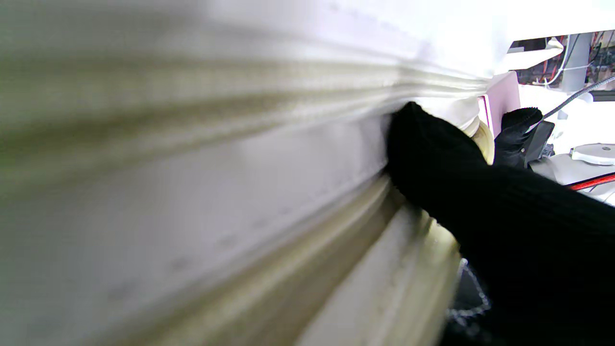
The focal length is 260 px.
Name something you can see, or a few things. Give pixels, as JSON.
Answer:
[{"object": "blurred pouch", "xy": [193, 193]}]

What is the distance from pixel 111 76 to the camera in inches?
1.81

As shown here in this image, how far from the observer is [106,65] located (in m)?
0.046

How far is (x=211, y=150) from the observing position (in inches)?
2.29
